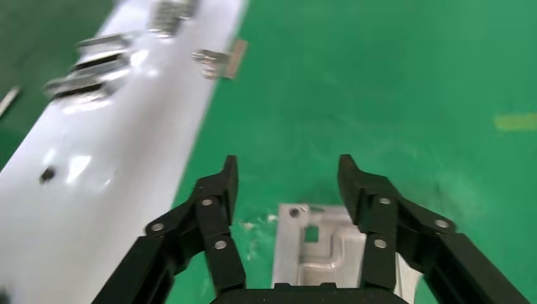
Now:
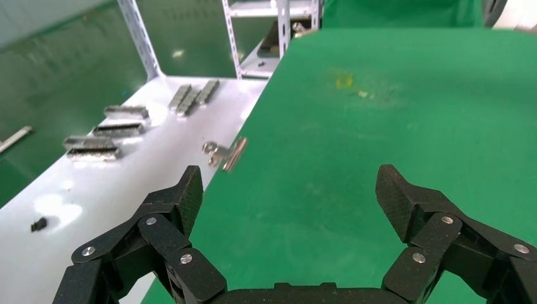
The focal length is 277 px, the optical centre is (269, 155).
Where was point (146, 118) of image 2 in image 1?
[127, 46]
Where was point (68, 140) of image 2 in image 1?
[49, 86]
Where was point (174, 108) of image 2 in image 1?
[154, 29]
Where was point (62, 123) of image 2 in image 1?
[46, 79]
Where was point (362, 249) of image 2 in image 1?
[398, 133]
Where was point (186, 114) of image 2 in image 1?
[170, 33]
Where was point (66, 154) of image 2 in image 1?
[51, 101]
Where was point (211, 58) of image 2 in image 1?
out of view
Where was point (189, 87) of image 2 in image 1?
[164, 3]
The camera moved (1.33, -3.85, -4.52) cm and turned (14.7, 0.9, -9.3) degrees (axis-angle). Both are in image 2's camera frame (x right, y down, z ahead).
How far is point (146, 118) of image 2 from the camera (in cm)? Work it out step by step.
Same point in image 1: (127, 46)
Lens distortion: small
Without the rotation = (127, 46) rotated by (-14.7, -0.9, 9.3) degrees = (145, 101)
Shift in y = 101 - 118 = -17 px
Pixels from centre = 101 - 155 = -54 px
Depth = (focal length · move down - pixels from centre · move ahead) / shift = (277 · (-3.85) - (-54) · (-4.52)) / (-17) = (-1066.45 - 244.08) / (-17) = -1310.53 / (-17) = 77.1 cm
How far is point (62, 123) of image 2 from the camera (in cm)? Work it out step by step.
Same point in image 1: (46, 79)
Lens distortion: small
Without the rotation = (46, 79) rotated by (-14.7, -0.9, 9.3) degrees = (60, 118)
Shift in y = 118 - 123 = -5 px, too small to triangulate
Depth ≈ 212.9 cm
